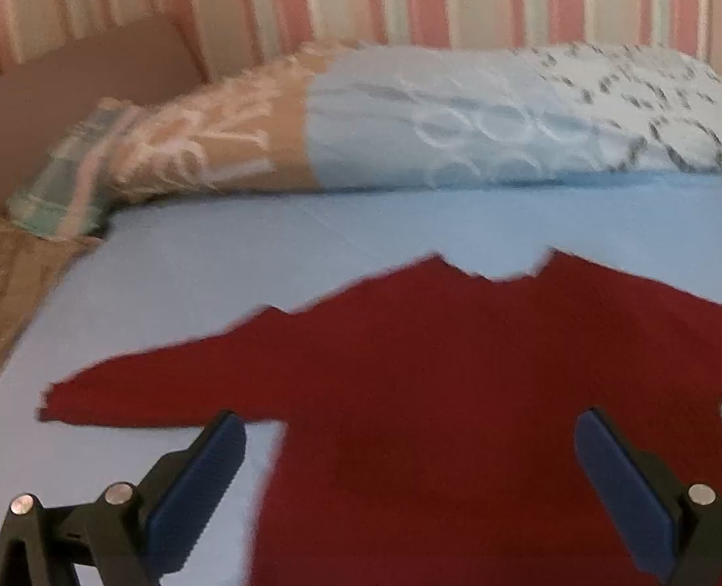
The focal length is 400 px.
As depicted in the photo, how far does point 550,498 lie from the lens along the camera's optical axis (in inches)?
9.25

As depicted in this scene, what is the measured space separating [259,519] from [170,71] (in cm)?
169.9

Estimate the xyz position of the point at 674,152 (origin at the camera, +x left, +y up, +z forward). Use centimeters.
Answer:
(-52.1, 24.2, 49.1)

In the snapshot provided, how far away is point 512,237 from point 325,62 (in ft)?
2.532

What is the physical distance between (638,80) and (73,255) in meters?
1.309

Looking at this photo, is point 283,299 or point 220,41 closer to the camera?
point 283,299

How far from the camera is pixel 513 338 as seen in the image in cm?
35.8

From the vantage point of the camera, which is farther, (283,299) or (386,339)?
(283,299)

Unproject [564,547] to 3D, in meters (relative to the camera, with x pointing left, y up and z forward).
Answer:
(-0.129, -0.171, 0.200)

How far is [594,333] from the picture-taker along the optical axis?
0.337 m

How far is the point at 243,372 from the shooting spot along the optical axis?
0.397 m

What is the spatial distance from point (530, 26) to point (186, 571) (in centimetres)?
170.6

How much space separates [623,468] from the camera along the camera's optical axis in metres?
0.073

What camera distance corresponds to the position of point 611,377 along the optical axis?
0.296 metres

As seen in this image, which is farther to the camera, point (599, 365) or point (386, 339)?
point (386, 339)

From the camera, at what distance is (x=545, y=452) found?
0.871 ft

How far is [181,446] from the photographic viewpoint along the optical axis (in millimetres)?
346

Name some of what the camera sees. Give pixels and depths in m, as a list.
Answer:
- dark red long-sleeved sweater (472, 417): 0.306 m
- light blue bed sheet (291, 248): 0.580 m
- long patterned pillow (472, 124): 0.584 m
